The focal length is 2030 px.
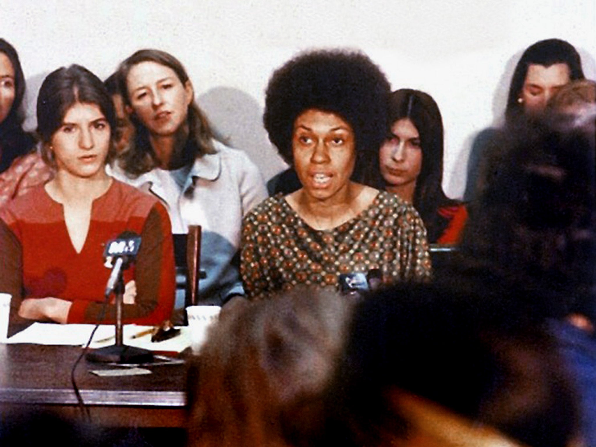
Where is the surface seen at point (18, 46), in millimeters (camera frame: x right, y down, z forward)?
(-887, -562, 6453)

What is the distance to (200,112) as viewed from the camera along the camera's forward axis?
6.33m

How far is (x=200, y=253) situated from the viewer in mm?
6234

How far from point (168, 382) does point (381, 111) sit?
2.06 metres

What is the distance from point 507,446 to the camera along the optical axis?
1171mm

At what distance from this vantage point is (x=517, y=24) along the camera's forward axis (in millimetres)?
6156

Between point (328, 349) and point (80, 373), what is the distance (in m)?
3.38

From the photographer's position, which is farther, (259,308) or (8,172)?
(8,172)

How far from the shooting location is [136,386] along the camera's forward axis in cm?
427

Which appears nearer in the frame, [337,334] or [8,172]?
[337,334]

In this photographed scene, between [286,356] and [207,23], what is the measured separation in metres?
5.09

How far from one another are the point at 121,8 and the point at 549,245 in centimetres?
280

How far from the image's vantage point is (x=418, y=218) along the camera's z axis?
625cm

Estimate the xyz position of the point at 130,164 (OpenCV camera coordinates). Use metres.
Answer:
(-0.52, -0.19, 6.36)

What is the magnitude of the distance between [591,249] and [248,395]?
280 cm

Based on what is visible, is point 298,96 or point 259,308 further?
point 298,96

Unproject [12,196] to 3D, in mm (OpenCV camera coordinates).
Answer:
(-916, -87, 6531)

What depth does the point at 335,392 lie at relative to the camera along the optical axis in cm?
123

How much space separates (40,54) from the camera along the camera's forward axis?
643cm

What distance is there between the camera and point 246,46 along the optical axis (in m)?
6.29

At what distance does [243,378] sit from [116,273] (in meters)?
3.96
